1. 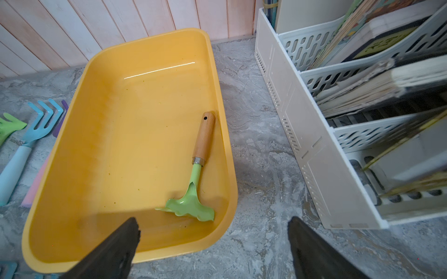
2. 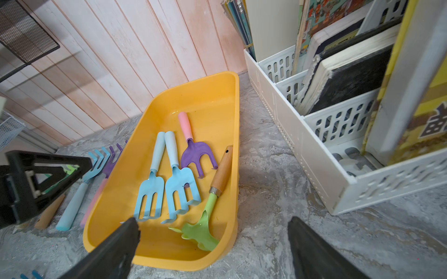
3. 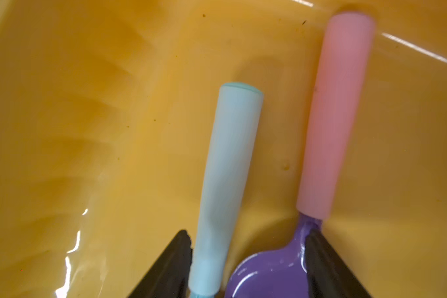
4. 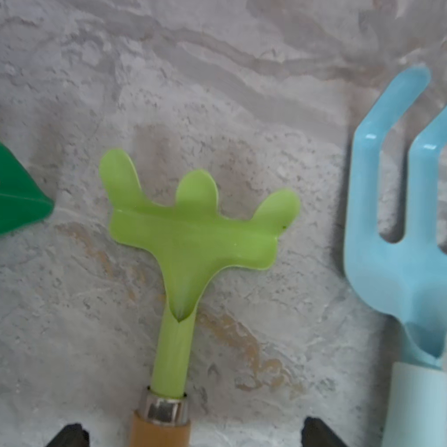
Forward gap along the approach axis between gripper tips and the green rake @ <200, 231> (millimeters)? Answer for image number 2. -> The green rake @ <200, 231> is 86 millimetres ahead.
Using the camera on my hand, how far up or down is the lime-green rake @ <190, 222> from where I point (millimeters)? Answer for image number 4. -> Offset is 48 millimetres up.
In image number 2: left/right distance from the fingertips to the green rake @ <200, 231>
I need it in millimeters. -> Around 21 millimetres to the left.
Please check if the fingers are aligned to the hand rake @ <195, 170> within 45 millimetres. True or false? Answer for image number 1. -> False
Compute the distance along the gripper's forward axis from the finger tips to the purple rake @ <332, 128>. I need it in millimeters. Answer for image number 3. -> 33 millimetres forward.
